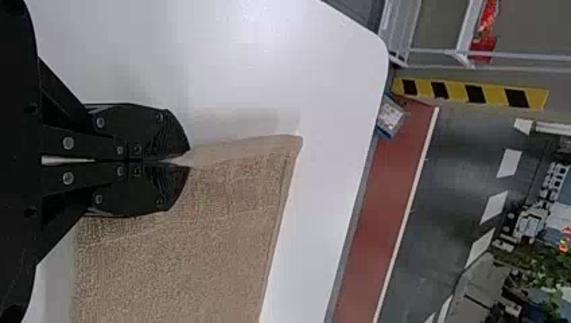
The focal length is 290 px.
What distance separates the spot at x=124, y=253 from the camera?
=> 0.19 metres
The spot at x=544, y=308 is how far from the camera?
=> 6.95 metres
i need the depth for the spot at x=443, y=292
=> 4.69 metres
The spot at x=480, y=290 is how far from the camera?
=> 6.00 metres
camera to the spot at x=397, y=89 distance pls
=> 1.91 metres
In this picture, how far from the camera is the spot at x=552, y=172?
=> 9.84 metres
